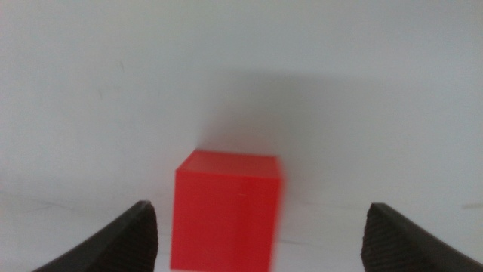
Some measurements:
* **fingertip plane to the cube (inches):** 1.3
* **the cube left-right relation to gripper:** left
